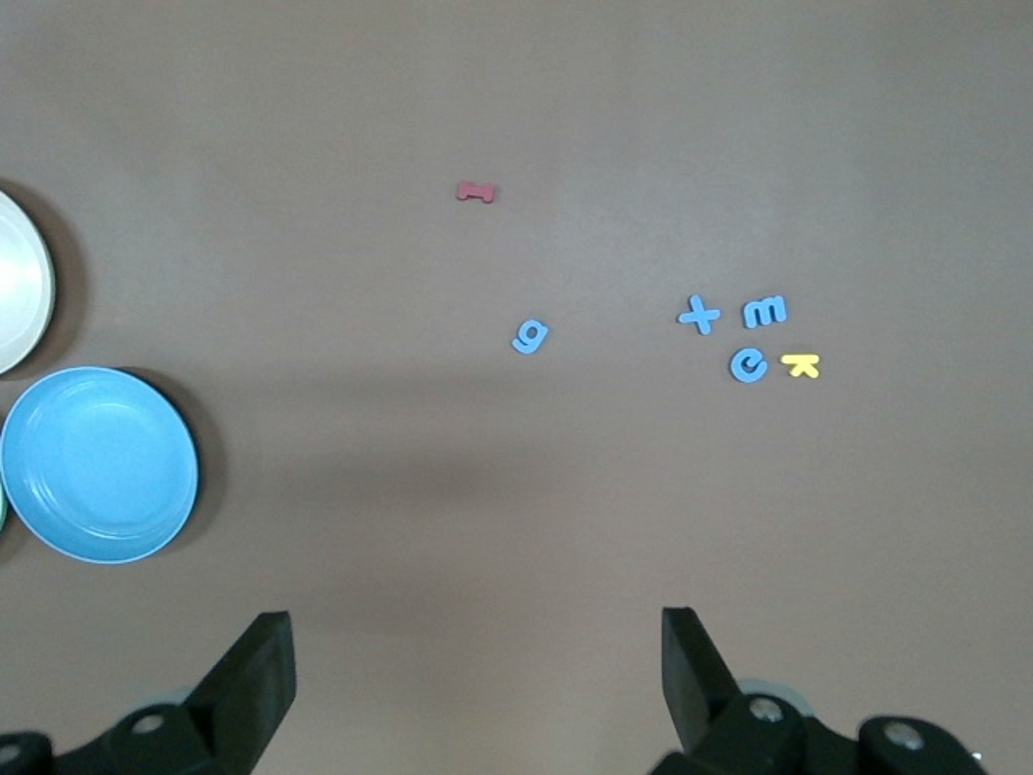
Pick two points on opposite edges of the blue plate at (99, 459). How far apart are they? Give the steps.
Real size ≈ 19.6 cm
Edge pixels: (99, 368), (99, 562)
Size in pixels = 562 - 368 = 194 px
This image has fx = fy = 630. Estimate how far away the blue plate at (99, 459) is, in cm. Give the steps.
Depth = focal length · real size / size in pixels = 630 · 19.6 / 194 = 63.6 cm
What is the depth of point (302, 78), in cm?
57.2
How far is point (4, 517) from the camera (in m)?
0.649
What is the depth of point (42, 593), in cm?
66.1
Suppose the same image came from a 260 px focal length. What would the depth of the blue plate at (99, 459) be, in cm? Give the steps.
Depth = focal length · real size / size in pixels = 260 · 19.6 / 194 = 26.3 cm
